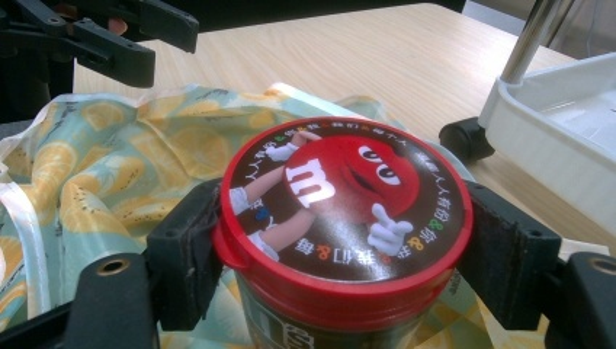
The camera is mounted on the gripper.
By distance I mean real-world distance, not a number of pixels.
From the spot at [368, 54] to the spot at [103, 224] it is 37.0 cm.
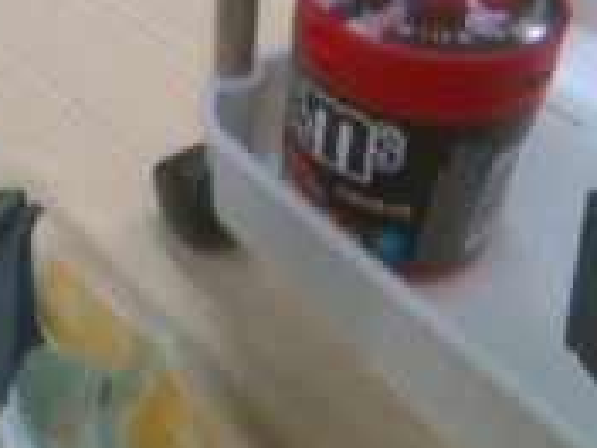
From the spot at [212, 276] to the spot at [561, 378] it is 11.3 cm.
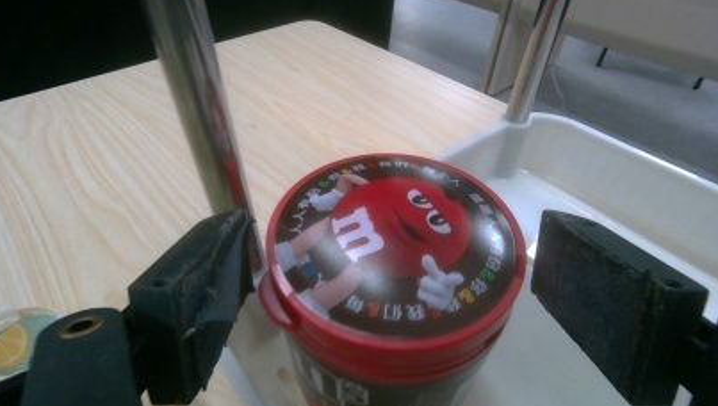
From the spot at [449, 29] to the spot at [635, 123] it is 93.9 cm.
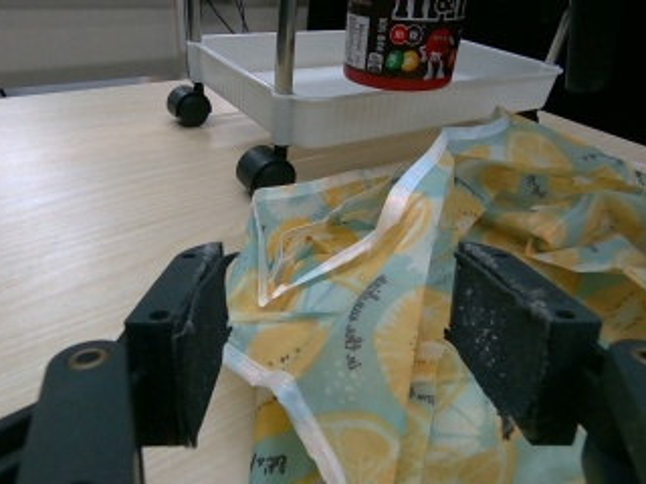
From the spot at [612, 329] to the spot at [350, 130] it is 19.8 cm.
